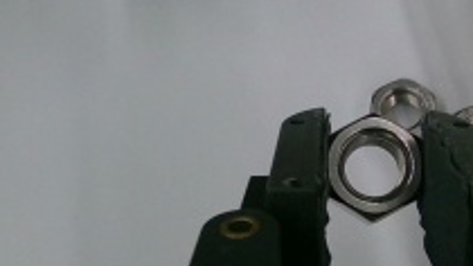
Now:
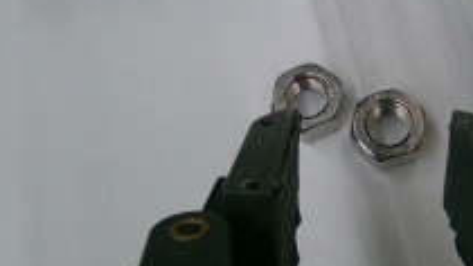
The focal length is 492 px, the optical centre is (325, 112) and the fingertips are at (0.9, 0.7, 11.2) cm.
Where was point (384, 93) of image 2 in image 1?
out of view
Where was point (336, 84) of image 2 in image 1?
[431, 98]
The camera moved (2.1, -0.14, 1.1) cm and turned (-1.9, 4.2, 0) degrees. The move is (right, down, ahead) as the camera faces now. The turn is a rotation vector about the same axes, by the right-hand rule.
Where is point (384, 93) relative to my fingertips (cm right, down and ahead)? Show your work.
Match in image 1: out of view, so can't triangulate
Estimated depth ≈ 15.2 cm
Right of the camera = (x - centre x) × depth / focal length = (384 - 325) × 15.2 / 492 = 1.8 cm
Down from the camera = (y - centre y) × depth / focal length = (93 - 112) × 15.2 / 492 = -0.6 cm
From the fingertips = (right, down, depth) - fingertips = (1.8, -0.6, 15.2) - (0.9, 0.7, 11.2) = (0.9, -1.3, 4.0) cm
Between the fingers? no
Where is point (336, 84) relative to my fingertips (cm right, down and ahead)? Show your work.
Match in image 1: (431, 98)
Lens distortion: small
With the camera's turn undone = (431, 98) rotated by (1.9, -4.2, 0) degrees = (394, 82)
Shift in x = 394 - 336 = 58 px
Pixels from centre = 394 - 325 = 69 px
Depth = (focal length × move right - pixels from centre × move ahead) / shift = (492 × 2.1 - 69 × 1.1) / 58 = (1033.2 - 75.9) / 58 = 957.3 / 58 = 16.5 cm
Right of the camera = (x - centre x) × depth / focal length = (336 - 325) × 16.5 / 492 = 0.4 cm
Down from the camera = (y - centre y) × depth / focal length = (84 - 112) × 16.5 / 492 = -0.9 cm
From the fingertips = (right, down, depth) - fingertips = (0.4, -0.9, 16.5) - (0.9, 0.7, 11.2) = (-0.5, -1.6, 5.3) cm
Between the fingers? no
